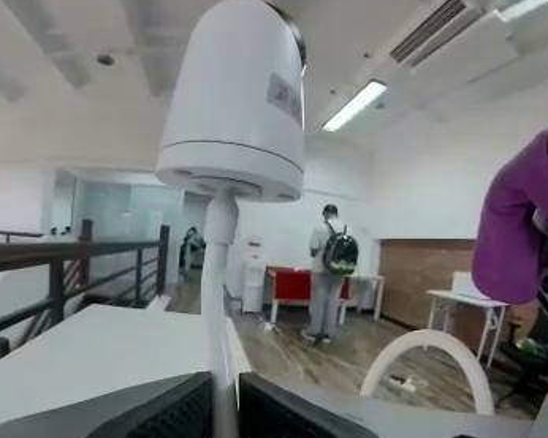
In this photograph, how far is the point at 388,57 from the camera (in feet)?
8.934

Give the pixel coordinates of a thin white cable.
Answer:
(219, 328)

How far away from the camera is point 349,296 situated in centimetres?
368.5

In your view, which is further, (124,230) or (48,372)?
(124,230)

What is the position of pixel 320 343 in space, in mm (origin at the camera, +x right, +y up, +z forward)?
(642, -1558, 2820)

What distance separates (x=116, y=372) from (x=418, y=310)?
4.191 m

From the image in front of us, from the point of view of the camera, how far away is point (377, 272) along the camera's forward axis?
450.4 centimetres

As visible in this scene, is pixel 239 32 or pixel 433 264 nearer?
pixel 239 32

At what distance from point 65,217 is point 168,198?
8.478ft

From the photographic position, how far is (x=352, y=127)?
14.611 ft

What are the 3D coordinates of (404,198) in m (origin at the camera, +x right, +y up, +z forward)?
(2.228, 0.385, 4.036)

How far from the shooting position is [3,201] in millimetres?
2941

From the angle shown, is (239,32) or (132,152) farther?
(132,152)

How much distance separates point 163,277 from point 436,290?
4.355 meters

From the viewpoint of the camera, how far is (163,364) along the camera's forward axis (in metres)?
0.529

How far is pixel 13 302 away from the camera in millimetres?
1460

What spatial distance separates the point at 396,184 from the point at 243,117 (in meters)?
4.701

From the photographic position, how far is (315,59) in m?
3.033
